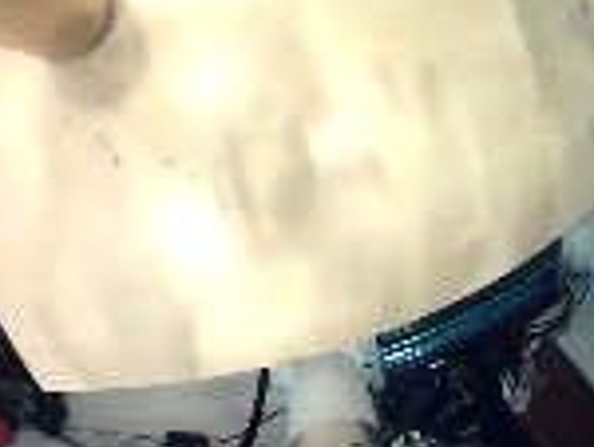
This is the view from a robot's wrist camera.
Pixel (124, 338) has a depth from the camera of 300mm.
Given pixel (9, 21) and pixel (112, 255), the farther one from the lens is pixel (112, 255).
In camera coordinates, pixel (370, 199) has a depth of 287mm.
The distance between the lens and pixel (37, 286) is 267mm.
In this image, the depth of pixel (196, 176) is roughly 258mm.
